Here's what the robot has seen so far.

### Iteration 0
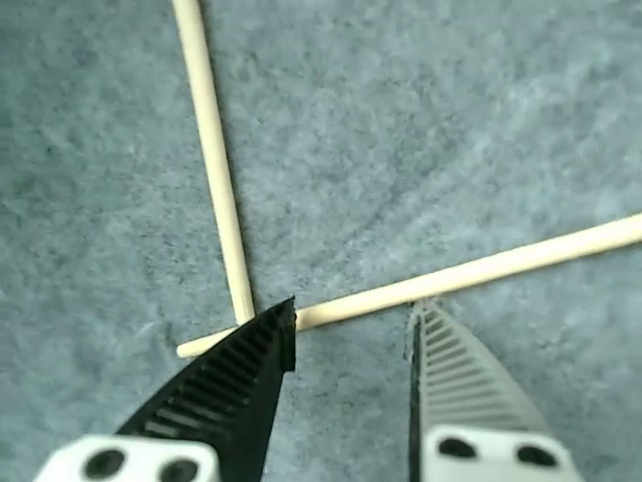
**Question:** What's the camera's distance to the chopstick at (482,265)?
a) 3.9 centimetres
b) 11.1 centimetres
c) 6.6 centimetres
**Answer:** b

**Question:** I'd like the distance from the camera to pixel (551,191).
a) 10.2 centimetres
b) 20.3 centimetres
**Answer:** a


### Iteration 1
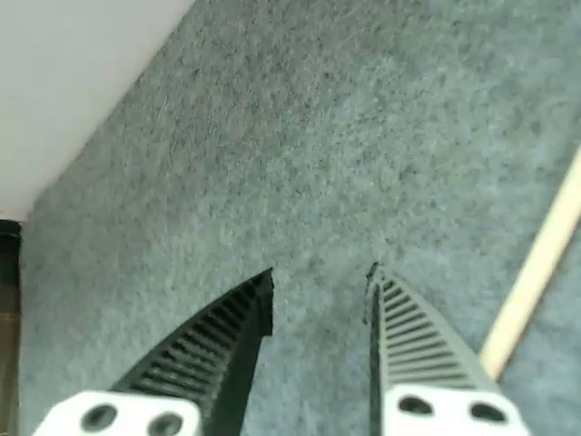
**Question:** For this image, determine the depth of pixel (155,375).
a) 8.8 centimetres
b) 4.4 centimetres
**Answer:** a

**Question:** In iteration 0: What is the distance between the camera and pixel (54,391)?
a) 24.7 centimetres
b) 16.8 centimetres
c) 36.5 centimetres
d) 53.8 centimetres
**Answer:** b


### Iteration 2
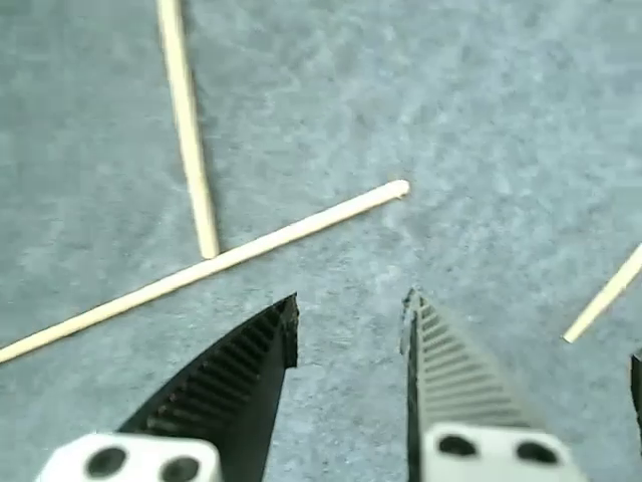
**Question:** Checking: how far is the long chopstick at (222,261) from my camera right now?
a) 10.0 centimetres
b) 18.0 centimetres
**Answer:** b

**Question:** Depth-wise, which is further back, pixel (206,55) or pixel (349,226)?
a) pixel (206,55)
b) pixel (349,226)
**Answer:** b

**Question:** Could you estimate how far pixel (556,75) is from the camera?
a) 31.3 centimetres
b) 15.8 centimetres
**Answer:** b


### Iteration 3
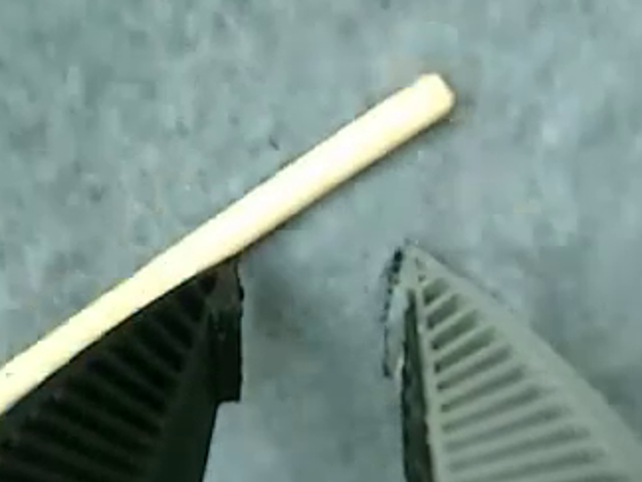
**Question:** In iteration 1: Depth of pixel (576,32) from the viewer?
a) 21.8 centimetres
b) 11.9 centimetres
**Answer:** b

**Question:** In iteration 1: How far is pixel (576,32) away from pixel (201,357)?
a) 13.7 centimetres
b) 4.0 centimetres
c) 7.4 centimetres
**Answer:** a

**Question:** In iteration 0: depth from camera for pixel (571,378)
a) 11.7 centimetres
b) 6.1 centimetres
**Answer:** a

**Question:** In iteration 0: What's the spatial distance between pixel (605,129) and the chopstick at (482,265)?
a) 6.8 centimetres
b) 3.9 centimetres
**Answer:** b

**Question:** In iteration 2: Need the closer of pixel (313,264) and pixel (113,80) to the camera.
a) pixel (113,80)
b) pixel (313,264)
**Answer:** a

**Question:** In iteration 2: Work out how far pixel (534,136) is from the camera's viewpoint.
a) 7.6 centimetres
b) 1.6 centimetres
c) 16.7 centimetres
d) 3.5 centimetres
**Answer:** c

